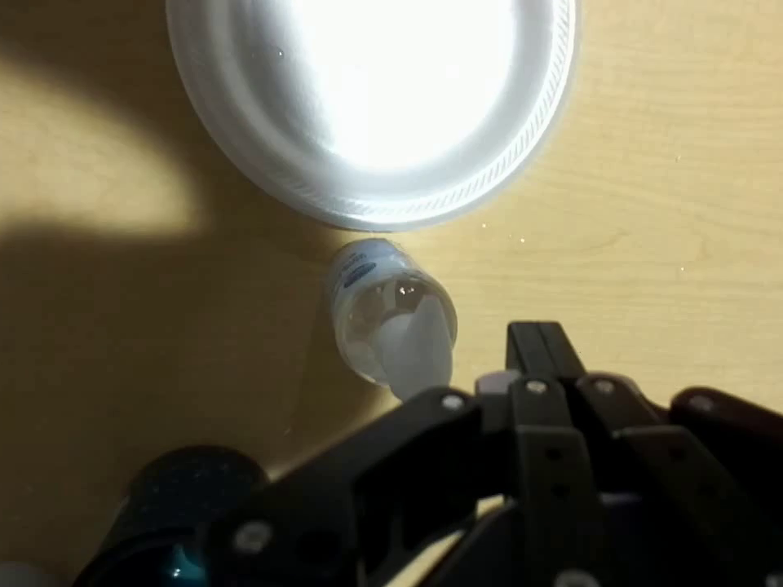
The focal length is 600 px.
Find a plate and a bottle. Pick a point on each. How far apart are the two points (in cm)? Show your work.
Plate: at (379, 211), depth ≈ 34.5 cm
Bottle: at (365, 265), depth ≈ 29.8 cm
Gap across the image ≈ 3.4 cm
Depth gap = 34.5 − 29.8 = 4.7 cm
Distance = √(gap across the image² + depth gap²) = √(3.4² + 4.7²) = 5.8 cm
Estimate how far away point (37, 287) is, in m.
0.327
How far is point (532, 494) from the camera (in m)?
0.088
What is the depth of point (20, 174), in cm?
31.1
